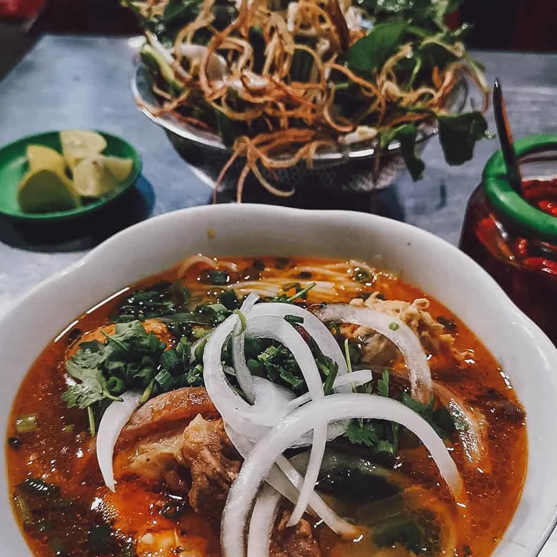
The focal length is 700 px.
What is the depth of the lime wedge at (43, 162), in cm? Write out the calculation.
Endpoints: (26, 159), (65, 163)
Physical size: about 2.4 cm
Size in the image = sqrt((65 - 26)^2 + (163 - 159)^2) = 39 px
Depth = focal length * physical size / size in the image = 700 * 2.4 / 39 = 43.1 cm
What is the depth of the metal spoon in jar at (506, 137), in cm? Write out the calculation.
Endpoints: (494, 81), (519, 195)
Physical size: about 5.3 cm
Size in the image = sqrt((519 - 494)^2 + (195 - 81)^2) = 117 px
Depth = focal length * physical size / size in the image = 700 * 5.3 / 117 = 31.7 cm
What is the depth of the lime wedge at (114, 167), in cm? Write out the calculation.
Endpoints: (99, 162), (133, 162)
Physical size: about 2.1 cm
Size in the image = 133 - 99 = 34 px
Depth = focal length * physical size / size in the image = 700 * 2.1 / 34 = 43.2 cm
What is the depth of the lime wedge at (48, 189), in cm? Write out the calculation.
Endpoints: (17, 198), (79, 198)
Physical size: about 3.6 cm
Size in the image = 79 - 17 = 62 px
Depth = focal length * physical size / size in the image = 700 * 3.6 / 62 = 40.6 cm
